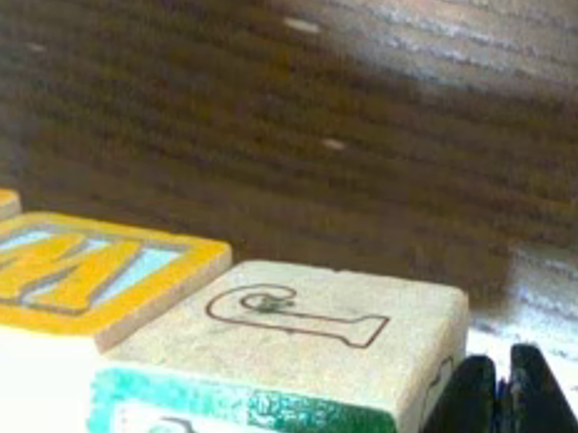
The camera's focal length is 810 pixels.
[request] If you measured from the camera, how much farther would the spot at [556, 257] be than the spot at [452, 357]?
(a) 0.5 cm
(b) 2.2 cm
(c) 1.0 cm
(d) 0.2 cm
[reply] b
